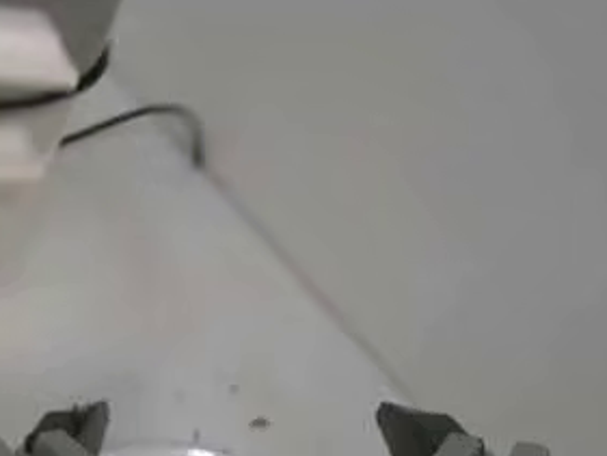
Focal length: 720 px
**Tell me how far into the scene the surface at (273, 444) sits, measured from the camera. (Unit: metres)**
0.439m

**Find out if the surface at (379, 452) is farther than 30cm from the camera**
yes

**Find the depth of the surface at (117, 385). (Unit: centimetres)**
41.3cm

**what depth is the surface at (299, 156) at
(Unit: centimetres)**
65.5cm

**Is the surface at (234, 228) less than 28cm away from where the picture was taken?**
no

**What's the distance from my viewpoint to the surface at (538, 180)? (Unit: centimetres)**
51.2cm

